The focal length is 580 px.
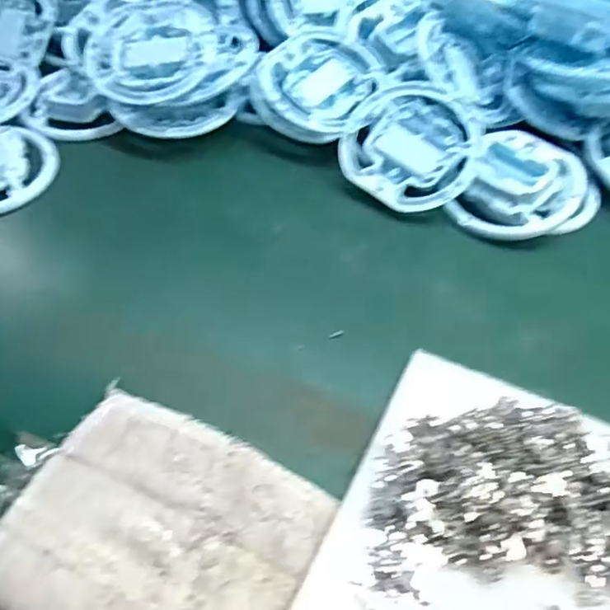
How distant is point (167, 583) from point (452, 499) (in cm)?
14.0

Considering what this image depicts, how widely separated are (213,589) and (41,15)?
51.5 cm

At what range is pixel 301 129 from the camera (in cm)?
46.8

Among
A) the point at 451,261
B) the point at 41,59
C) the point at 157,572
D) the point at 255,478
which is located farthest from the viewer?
the point at 41,59

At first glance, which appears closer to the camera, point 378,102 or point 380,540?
point 380,540

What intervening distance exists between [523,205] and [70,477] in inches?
13.75

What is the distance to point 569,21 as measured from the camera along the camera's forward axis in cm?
44.1

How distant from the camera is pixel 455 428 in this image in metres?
0.303

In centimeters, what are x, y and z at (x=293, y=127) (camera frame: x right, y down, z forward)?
(-0.9, -14.3, 46.6)

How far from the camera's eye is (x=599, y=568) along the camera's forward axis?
0.277 metres

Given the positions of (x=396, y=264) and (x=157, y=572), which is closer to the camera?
(x=157, y=572)

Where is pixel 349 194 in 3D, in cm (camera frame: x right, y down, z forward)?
(3.4, -8.5, 44.5)

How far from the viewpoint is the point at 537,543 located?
27.9 centimetres

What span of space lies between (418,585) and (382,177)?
0.295 m

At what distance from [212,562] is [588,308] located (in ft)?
0.993

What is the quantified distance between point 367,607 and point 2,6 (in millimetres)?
597

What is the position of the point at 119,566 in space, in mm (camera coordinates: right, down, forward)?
(-87, 123, 272)

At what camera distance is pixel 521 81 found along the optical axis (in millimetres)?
488

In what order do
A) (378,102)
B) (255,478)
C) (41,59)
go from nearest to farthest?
1. (255,478)
2. (378,102)
3. (41,59)

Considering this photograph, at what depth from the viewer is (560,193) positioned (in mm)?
442

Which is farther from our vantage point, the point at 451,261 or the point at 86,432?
the point at 451,261

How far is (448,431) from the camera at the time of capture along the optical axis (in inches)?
11.93

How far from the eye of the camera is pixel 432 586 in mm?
265
